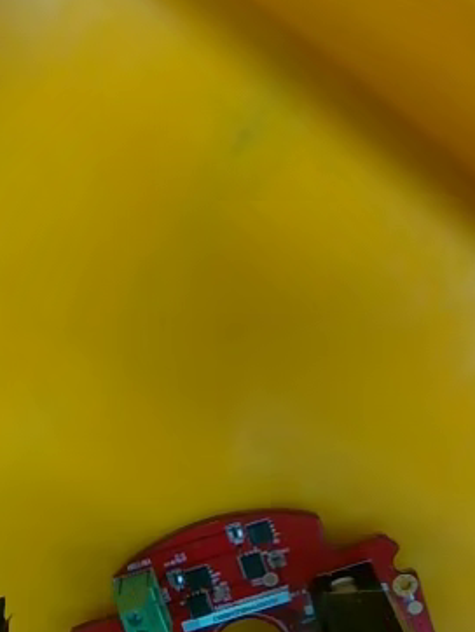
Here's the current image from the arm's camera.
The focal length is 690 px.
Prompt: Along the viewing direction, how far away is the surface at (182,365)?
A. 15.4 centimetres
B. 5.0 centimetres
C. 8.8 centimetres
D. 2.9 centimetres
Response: A. 15.4 centimetres

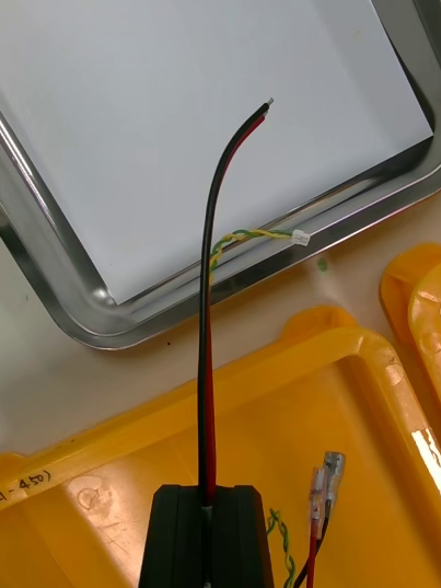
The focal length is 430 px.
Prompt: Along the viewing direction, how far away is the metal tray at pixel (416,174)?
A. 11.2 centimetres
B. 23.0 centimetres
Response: B. 23.0 centimetres

